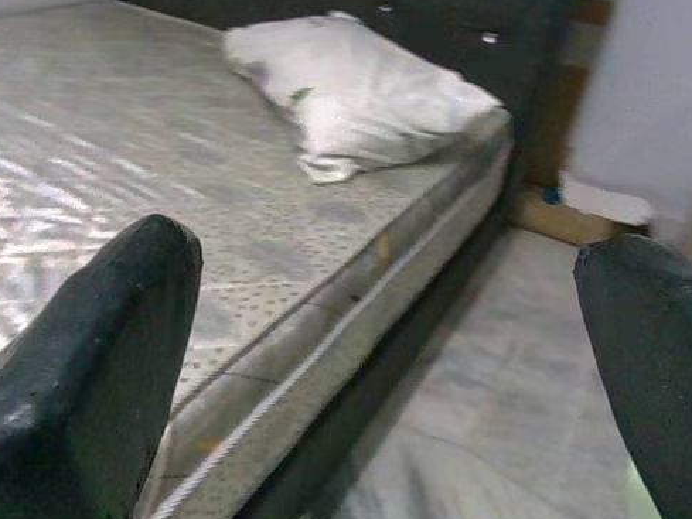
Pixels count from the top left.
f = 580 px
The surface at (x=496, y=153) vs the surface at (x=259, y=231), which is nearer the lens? surface at (x=259, y=231)
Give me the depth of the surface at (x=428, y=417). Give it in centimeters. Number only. 104.2
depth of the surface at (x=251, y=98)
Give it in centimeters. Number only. 117.9
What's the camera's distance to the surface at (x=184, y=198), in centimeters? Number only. 84.3
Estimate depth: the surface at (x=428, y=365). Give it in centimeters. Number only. 114.0
